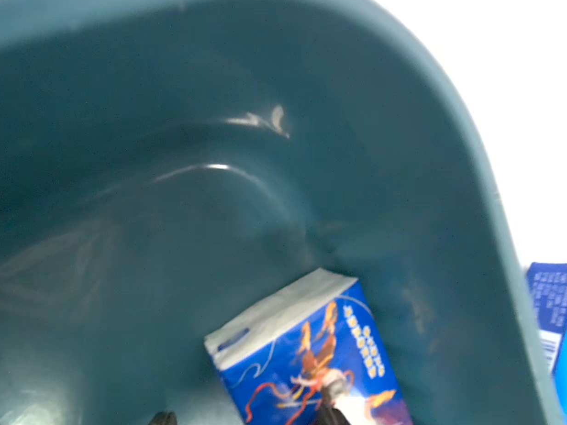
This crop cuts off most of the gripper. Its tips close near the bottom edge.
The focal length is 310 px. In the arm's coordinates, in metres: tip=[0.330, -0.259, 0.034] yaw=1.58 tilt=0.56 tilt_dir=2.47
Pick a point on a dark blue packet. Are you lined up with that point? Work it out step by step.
Dark blue packet: pixel (284, 351)
Going straight down, the gripper lands at: (239, 421)
Error right in the picture ≈ 0.011 m
Error up in the picture ≈ 0.022 m
Picture right, in the arm's axes = (cos(yaw), sin(yaw)) = (cos(1.58), sin(1.58)) = (-0.009, 1.000)
Picture up, in the arm's axes = (-sin(yaw), cos(yaw)) = (-1.000, -0.009)
Move = error right * picture right + error up * picture up = 0.011 * (-0.009, 1.000) + 0.022 * (-1.000, -0.009) = (-0.022, 0.011) m
Goal = tip + move = (0.330, -0.259) + (-0.022, 0.011) = (0.308, -0.248) m
Length of the move = sqrt((-0.022)^2 + 0.011^2) = 0.025 m
Lined up (within 0.02 m)? 0.025 >= 0.02, so no
